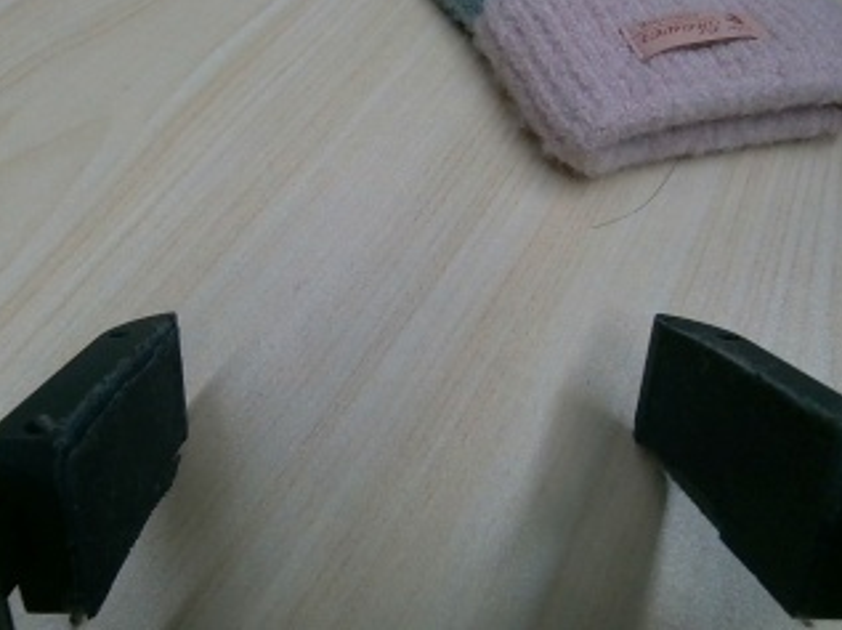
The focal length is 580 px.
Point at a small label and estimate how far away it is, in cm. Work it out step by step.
Position in the image: (694, 27)
Edges: (630, 43), (752, 20)
Apparent size = √((752 - 630)² + (43 - 20)²) = 124 px
Actual size ≈ 2.8 cm
Distance = focal length × actual size / apparent size = 580 × 2.8 / 124 = 13.1 cm
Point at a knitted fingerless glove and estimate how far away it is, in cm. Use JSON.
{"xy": [768, 75], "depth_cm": 12.3}
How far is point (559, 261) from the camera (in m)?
0.12
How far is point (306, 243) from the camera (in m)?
0.12
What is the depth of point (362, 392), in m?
0.11
